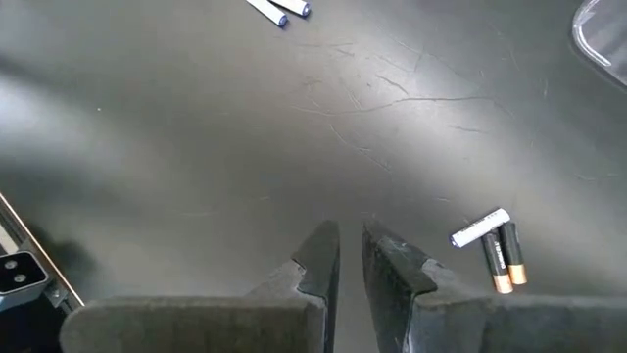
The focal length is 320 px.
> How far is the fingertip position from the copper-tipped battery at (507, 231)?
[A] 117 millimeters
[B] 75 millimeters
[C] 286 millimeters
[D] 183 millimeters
D
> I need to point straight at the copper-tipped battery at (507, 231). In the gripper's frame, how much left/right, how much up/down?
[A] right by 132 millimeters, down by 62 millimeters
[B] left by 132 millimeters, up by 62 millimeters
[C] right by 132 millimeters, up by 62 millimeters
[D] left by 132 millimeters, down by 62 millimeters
A
